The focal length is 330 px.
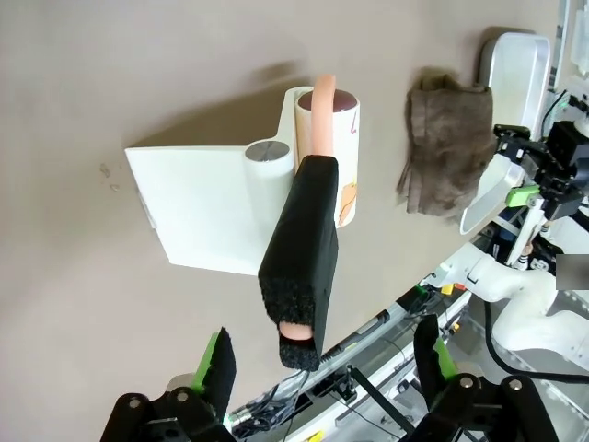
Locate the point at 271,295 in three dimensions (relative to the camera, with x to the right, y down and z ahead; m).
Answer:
(-0.011, 0.020, 0.118)

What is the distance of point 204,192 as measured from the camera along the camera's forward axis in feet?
0.638

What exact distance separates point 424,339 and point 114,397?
1.097 ft

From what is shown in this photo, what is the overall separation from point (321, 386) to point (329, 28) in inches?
38.98

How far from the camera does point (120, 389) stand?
0.963 ft

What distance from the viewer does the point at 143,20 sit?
14.7cm

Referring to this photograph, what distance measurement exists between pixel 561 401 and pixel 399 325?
2751mm

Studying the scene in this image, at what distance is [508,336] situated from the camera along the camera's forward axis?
0.700 metres

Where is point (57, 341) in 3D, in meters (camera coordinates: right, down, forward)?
(-0.206, 0.087, 0.219)

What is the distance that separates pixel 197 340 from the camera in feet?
1.071

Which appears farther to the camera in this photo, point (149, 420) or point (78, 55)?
point (78, 55)

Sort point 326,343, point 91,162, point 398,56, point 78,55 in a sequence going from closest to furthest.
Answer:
point 78,55 → point 91,162 → point 398,56 → point 326,343

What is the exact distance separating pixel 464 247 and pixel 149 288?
2.773 ft

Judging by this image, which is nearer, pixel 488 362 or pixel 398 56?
pixel 398 56

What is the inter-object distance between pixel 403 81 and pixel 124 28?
0.860ft

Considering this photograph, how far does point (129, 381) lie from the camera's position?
0.296 m

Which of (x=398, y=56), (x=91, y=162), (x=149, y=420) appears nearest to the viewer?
(x=149, y=420)

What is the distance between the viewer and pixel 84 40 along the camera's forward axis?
132mm

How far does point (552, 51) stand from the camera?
20.70 inches

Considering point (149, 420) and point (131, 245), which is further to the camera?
point (131, 245)

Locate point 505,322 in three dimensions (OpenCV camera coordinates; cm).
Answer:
(52.2, 21.5, 72.0)

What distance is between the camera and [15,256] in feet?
0.545

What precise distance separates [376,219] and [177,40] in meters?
0.311
